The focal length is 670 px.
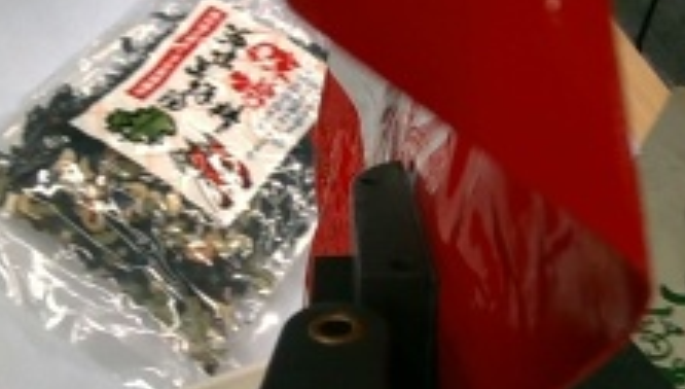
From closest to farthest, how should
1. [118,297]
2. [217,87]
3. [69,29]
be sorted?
1. [118,297]
2. [217,87]
3. [69,29]

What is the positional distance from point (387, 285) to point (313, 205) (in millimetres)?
274

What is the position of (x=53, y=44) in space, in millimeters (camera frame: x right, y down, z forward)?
(-170, -89, 395)

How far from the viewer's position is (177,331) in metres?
0.314

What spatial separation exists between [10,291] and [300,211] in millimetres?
143

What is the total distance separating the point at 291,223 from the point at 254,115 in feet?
0.213

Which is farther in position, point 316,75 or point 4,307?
point 316,75

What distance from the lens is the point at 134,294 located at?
317 mm

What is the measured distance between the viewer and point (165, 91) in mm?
365

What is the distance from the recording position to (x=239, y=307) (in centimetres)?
32.4

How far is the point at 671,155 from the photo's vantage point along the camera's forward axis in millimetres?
249

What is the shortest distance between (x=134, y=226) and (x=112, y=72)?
0.099 m

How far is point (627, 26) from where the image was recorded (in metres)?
1.502

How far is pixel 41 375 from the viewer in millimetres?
310

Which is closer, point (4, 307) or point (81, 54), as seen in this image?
point (4, 307)

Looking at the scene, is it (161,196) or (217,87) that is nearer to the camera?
(161,196)

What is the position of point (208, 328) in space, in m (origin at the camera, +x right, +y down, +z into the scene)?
(-0.063, 0.062, 0.317)

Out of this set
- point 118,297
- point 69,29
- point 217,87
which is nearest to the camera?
point 118,297

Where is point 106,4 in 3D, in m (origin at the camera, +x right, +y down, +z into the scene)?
(-0.147, -0.119, 0.416)

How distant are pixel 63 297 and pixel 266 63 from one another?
0.546 feet

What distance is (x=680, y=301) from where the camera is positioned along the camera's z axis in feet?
0.856

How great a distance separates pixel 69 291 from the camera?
31.6cm

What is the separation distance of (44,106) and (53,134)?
0.93 inches
